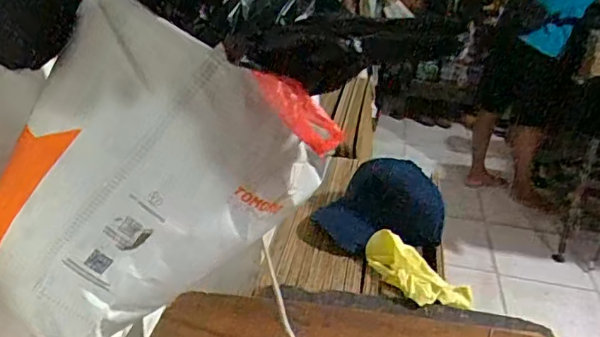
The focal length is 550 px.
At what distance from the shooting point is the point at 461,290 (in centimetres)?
86.1

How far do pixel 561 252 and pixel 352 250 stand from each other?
5.737ft

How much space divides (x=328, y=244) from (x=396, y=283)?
17.8 centimetres

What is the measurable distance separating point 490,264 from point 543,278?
0.219 meters

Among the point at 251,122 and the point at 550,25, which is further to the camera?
the point at 550,25

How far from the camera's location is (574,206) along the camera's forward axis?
2485 millimetres

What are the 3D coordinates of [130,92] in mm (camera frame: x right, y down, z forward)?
(-127, -57, 413)

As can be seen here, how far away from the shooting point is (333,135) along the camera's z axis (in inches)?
15.30

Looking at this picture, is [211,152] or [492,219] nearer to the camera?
[211,152]

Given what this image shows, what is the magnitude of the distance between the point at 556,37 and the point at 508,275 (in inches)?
38.87

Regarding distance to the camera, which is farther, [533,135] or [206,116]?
[533,135]

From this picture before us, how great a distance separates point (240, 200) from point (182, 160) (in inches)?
2.21

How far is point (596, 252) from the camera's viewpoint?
2.329 m

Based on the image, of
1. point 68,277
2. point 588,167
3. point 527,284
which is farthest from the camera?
point 588,167

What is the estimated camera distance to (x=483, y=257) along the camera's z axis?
2.336 meters

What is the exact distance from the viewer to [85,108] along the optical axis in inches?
16.45

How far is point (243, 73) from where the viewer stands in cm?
37.6

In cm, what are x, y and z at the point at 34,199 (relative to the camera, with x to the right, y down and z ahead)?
(-20.8, 2.4, 43.3)

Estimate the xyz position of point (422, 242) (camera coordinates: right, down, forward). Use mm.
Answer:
(230, 140, 1039)

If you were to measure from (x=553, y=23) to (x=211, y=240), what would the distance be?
2017 millimetres

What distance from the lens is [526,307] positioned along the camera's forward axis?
6.994 feet

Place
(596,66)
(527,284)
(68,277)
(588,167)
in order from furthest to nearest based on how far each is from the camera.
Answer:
1. (588,167)
2. (527,284)
3. (596,66)
4. (68,277)

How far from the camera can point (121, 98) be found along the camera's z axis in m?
0.414
